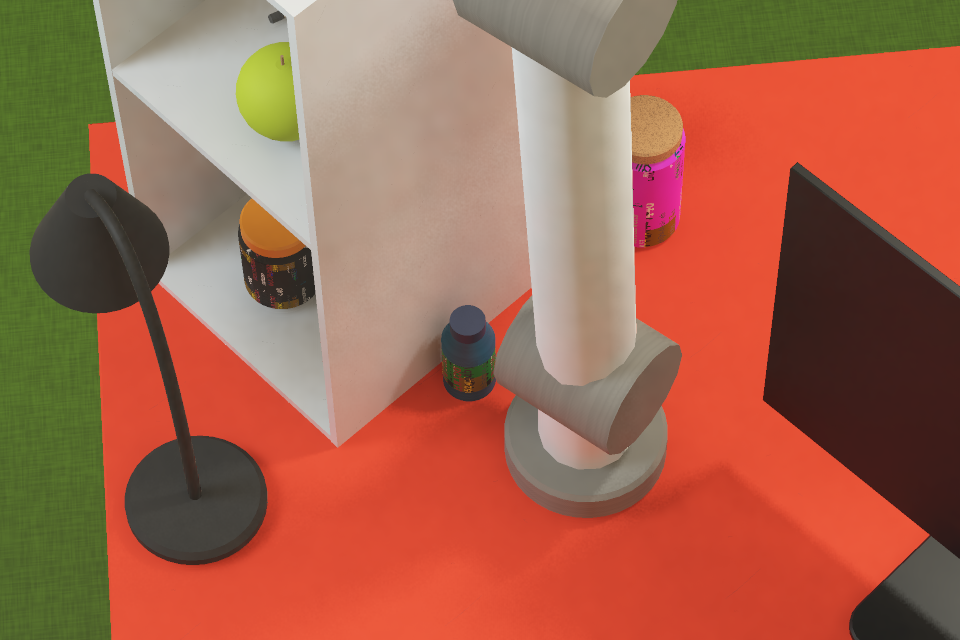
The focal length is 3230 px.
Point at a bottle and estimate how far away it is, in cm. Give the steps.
Location: (468, 354)
Edge pixels: (442, 353), (495, 353)
Size in pixels = 495 - 442 = 53 px
True size ~ 4.4 cm
Depth = focal length * true size / size in pixels = 3230 * 4.4 / 53 = 268.2 cm
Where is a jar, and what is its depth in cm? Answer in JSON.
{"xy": [273, 260], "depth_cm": 271.5}
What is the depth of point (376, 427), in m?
2.73
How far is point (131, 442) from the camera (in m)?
2.72
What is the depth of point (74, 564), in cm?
353.1
